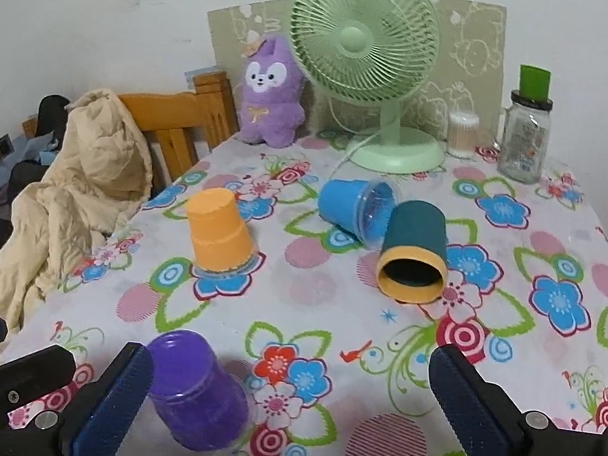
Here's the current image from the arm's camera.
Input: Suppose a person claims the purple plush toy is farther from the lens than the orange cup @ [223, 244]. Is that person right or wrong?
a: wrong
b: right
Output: b
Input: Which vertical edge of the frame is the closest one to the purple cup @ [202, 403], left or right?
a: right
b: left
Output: b
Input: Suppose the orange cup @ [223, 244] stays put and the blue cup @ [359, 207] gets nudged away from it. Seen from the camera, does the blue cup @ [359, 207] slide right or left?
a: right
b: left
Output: a
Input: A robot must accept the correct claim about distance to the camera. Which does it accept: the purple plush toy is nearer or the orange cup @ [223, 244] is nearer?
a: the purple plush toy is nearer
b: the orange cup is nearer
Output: b
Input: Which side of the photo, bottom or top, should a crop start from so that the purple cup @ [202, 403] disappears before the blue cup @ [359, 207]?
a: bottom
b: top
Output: a
